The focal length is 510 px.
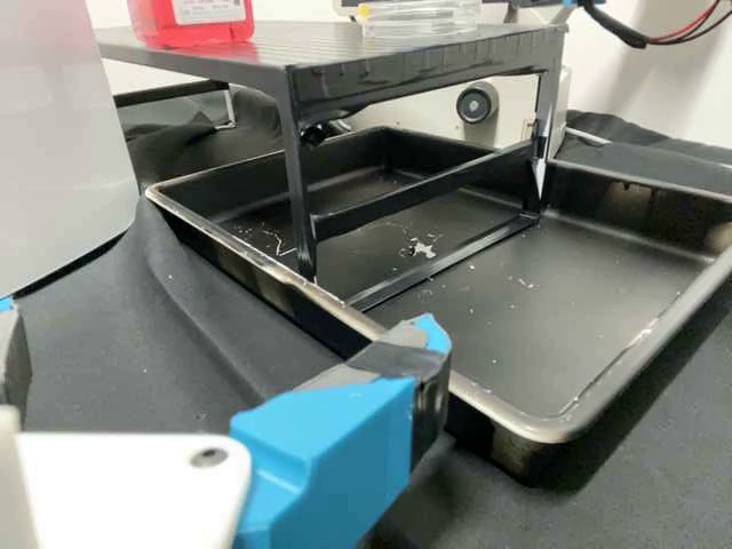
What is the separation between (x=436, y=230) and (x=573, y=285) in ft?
0.389

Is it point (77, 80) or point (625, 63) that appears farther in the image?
point (625, 63)

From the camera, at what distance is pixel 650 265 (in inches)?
13.88

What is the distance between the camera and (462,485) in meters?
0.208

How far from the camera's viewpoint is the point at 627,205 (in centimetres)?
38.1

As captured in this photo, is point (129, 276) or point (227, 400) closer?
point (227, 400)

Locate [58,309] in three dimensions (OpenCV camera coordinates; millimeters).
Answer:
(-196, 21, 334)

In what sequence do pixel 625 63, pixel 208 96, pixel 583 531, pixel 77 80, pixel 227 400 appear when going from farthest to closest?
1. pixel 208 96
2. pixel 625 63
3. pixel 77 80
4. pixel 227 400
5. pixel 583 531

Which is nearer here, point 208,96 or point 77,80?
point 77,80

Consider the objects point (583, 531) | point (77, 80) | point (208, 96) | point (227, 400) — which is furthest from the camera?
point (208, 96)

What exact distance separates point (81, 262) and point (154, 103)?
409mm

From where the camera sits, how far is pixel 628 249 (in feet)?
1.222

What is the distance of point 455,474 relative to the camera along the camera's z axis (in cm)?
21.3

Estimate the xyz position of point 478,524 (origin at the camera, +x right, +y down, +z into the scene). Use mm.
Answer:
(43, 93, 195)

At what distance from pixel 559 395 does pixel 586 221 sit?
203 mm

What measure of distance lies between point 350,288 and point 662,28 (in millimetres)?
502

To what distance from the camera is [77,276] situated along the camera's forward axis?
370mm

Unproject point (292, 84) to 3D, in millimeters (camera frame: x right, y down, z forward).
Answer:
(-32, -87, 232)

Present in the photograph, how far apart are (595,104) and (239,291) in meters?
0.538

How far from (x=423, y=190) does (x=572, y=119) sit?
16.17 inches

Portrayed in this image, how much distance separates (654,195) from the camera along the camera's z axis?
1.196 feet

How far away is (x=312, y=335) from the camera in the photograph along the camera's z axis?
0.291 metres

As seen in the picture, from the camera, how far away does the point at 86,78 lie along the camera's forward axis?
0.361 metres
